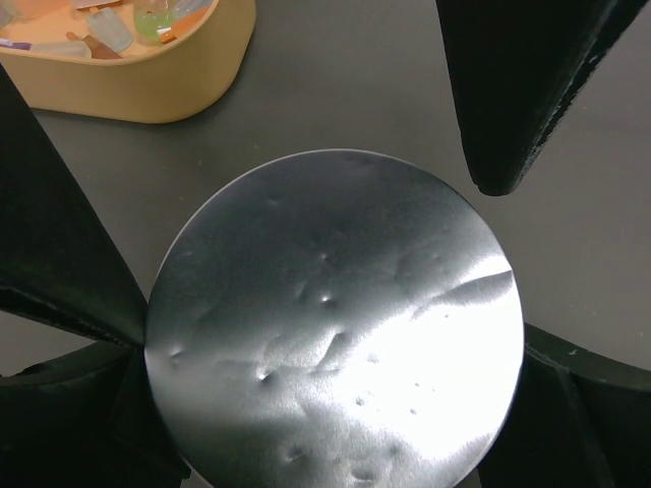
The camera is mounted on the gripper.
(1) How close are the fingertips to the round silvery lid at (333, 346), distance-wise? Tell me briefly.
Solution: Close to 6.9cm.
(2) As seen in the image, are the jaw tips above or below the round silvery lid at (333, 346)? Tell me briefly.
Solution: The jaw tips appear above the round silvery lid at (333, 346) in the image.
